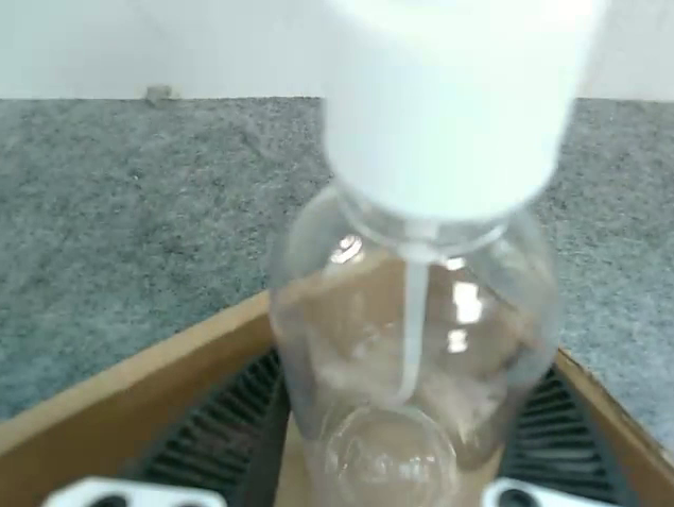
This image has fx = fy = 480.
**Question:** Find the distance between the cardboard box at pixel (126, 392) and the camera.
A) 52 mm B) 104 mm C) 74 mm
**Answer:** B

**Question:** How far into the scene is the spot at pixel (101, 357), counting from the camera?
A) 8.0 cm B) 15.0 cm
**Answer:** B

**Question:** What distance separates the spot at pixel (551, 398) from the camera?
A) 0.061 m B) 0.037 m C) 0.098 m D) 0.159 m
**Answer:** C

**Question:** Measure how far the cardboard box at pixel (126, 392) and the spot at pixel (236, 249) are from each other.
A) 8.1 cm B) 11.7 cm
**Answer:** A

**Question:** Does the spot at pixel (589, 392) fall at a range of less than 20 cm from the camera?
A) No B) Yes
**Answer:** B

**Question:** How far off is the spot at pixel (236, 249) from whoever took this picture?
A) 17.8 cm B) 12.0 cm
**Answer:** A

